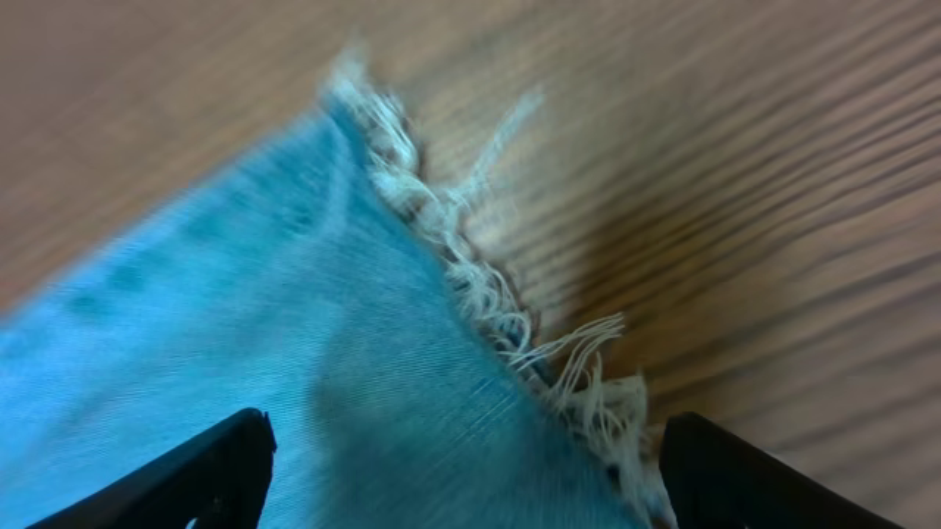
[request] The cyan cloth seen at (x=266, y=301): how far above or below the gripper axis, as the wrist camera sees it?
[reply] Up by 0.5 inches
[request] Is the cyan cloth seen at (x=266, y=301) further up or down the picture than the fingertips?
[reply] Up
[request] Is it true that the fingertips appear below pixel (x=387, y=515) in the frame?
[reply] No
